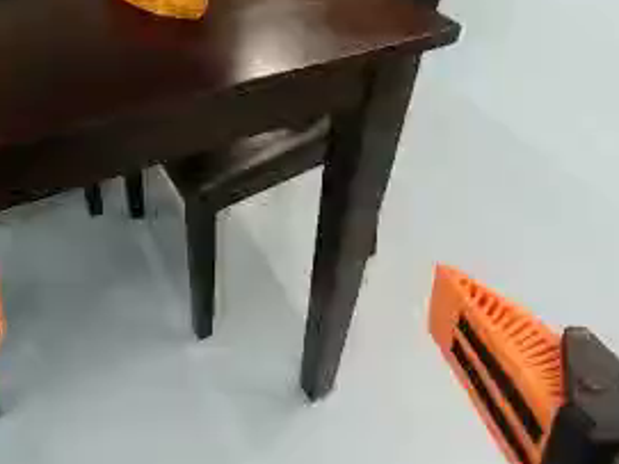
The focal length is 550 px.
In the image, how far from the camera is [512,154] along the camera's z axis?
157.4cm

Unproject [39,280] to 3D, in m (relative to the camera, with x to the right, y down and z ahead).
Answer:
(-0.561, 0.102, 1.079)

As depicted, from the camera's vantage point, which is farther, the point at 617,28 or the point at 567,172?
the point at 617,28

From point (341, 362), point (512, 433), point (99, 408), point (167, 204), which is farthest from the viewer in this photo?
point (167, 204)

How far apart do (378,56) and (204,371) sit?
0.704 meters

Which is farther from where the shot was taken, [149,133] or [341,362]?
[341,362]

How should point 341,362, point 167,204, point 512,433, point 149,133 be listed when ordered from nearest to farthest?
point 512,433
point 149,133
point 341,362
point 167,204

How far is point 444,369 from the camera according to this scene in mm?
1084

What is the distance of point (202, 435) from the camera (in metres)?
0.926

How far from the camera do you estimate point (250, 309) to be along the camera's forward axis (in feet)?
3.631

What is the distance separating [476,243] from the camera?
4.327 feet

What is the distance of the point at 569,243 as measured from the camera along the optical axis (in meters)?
1.359

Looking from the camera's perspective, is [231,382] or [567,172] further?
[567,172]

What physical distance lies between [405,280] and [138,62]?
0.891 metres

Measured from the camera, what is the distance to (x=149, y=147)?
16.69 inches

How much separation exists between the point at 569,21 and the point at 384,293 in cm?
159.8

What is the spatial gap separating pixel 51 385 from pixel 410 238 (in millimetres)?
816

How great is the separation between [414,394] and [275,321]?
10.92 inches

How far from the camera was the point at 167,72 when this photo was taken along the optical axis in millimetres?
423

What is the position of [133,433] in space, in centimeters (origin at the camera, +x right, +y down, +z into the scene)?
(-29.3, 33.2, 90.5)

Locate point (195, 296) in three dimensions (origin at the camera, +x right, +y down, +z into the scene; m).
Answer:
(-0.205, 0.113, 0.971)

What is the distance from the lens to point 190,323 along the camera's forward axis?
3.490ft

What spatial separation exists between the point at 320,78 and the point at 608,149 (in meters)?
1.400
